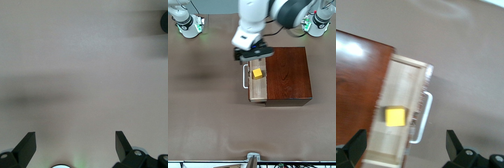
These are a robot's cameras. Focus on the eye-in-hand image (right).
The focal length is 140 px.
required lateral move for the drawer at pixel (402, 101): left
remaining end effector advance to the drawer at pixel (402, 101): 27.3 cm
